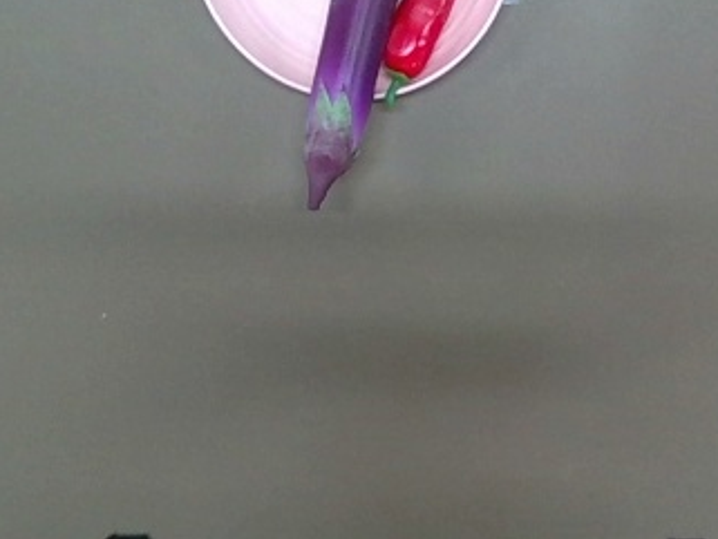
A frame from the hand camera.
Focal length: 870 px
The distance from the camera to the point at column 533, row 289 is 591 mm.
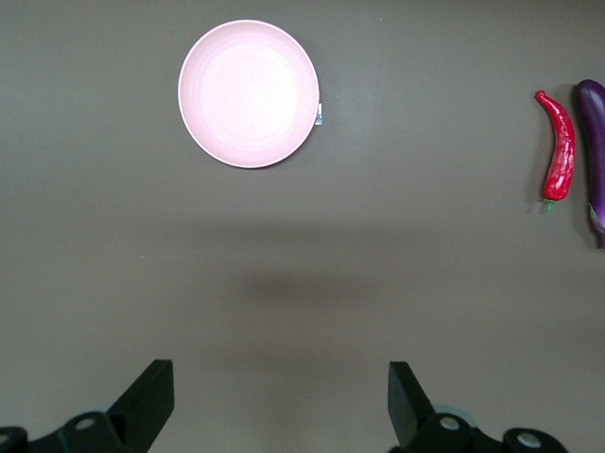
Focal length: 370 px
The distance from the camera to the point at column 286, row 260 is 583 mm.
